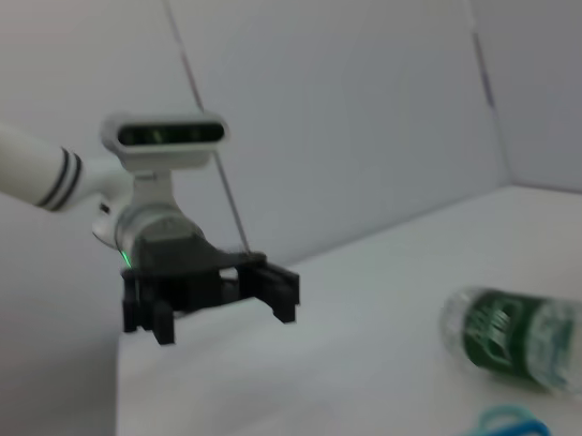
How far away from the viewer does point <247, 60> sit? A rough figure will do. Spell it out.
eighty-six centimetres

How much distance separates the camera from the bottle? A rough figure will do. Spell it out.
forty-four centimetres

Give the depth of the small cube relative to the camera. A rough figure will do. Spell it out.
no small cube visible

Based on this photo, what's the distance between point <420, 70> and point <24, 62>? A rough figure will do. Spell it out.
fifty-three centimetres

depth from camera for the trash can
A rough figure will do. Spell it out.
no trash can visible

